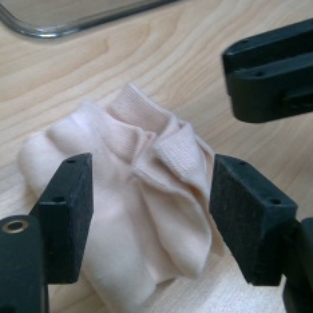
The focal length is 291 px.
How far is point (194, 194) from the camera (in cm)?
10.7
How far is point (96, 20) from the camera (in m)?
0.243
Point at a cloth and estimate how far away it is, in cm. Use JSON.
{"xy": [135, 201], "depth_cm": 11.9}
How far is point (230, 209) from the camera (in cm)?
8.5
